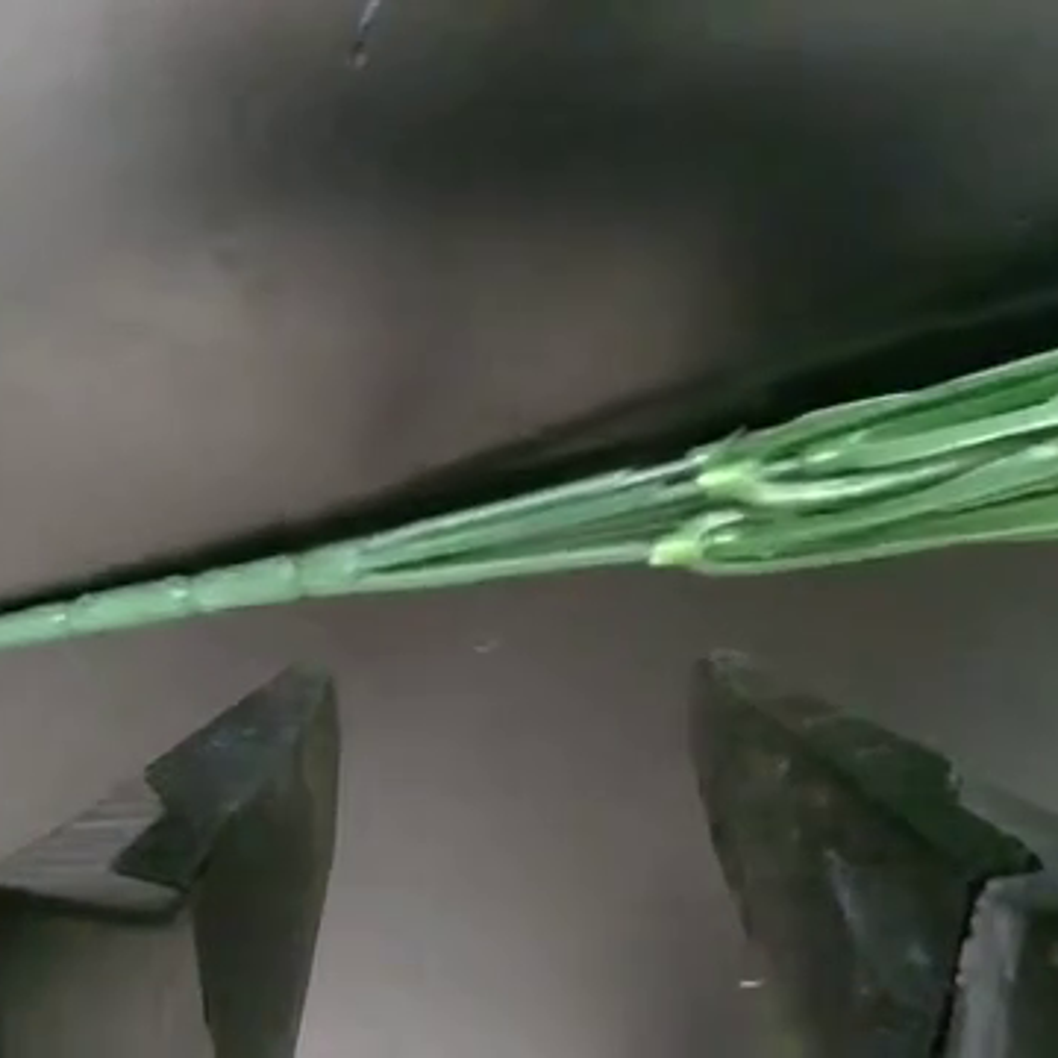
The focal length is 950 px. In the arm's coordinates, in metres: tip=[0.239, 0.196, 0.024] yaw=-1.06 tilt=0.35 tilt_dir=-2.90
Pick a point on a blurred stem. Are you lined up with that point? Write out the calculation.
Blurred stem: pixel (674, 548)
Going straight down, the gripper lands at: (540, 551)
Gap right in the picture: about 0.016 m
Gap up in the picture: about 0.005 m
Picture right, in the arm's axes = (cos(yaw), sin(yaw)) = (cos(-1.06), sin(-1.06)) = (0.489, -0.872)
Picture up, in the arm's axes = (-sin(yaw), cos(yaw)) = (0.872, 0.489)
Move = gap right * picture right + gap up * picture up = 0.016 * (0.489, -0.872) + 0.005 * (0.872, 0.489) = (0.012, -0.012) m
Target = tip + move = (0.239, 0.196) + (0.012, -0.012) = (0.251, 0.184) m
Length of the move = sqrt(0.012^2 + (-0.012)^2) = 0.017 m
Lined up (within 0.02 m)? 0.017 < 0.02, so yes
